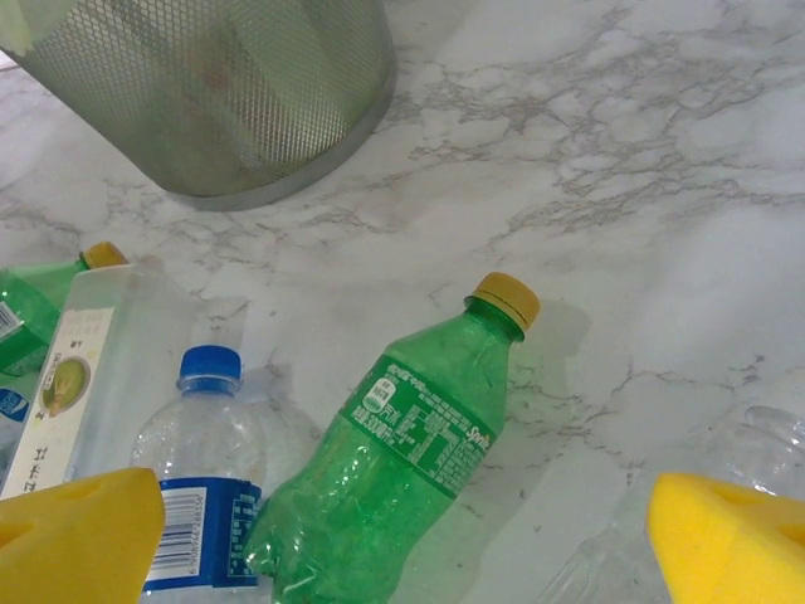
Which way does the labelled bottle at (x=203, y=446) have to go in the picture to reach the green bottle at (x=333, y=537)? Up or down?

Down.

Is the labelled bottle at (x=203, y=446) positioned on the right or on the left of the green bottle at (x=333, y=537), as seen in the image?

Left.

